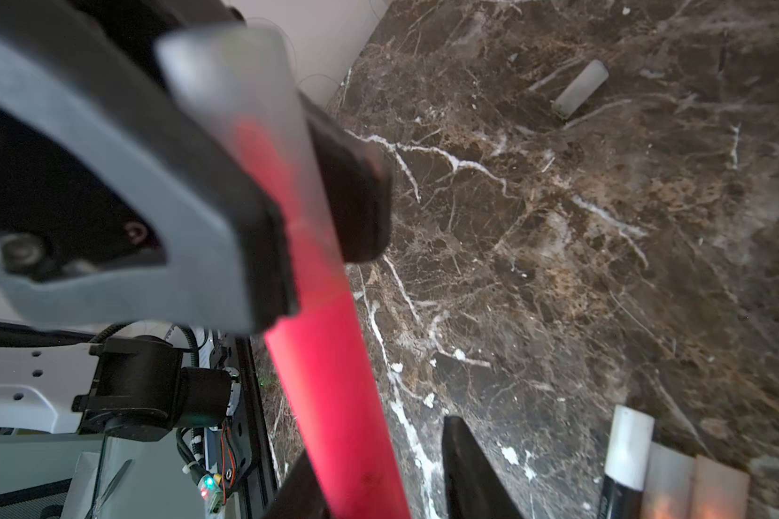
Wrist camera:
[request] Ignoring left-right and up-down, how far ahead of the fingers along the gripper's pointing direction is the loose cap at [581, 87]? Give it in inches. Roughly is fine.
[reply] 7 in
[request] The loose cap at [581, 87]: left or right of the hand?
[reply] right
